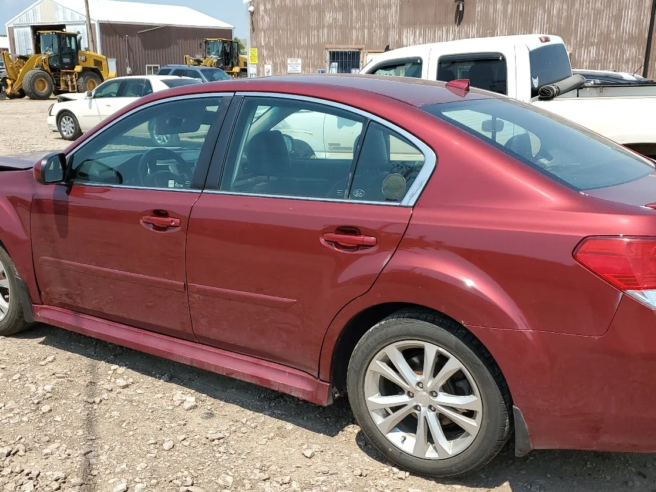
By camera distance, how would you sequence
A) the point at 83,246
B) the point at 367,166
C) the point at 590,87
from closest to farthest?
1. the point at 367,166
2. the point at 83,246
3. the point at 590,87

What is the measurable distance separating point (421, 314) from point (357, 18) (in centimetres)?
2798

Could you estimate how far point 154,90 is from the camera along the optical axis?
51.3ft

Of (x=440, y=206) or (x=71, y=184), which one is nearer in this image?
(x=440, y=206)

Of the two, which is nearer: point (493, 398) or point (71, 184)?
point (493, 398)

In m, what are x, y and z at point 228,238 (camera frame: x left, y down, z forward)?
(0.47, -0.03, 3.38)

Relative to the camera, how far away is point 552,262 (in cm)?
257

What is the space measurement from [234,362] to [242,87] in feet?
4.58

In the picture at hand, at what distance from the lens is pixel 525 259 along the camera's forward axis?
2613 millimetres

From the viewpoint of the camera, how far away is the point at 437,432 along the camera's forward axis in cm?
297

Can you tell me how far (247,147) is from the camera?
3517 mm

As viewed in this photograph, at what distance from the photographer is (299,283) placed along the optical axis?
10.4 ft

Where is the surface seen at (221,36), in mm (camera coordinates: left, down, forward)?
(9264, -18247, 62810)

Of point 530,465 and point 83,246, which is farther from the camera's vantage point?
point 83,246

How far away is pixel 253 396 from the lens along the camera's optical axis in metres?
3.90

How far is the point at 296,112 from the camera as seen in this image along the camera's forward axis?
136 inches

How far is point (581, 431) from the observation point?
266 centimetres

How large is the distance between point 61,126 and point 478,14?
53.7 ft

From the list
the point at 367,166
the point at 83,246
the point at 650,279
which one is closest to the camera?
the point at 650,279

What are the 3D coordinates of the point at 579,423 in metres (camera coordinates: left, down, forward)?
(-0.95, 0.67, 2.65)

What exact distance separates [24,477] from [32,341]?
1.72 metres

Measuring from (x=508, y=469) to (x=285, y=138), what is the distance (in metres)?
1.87

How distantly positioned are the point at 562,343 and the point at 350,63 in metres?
27.9
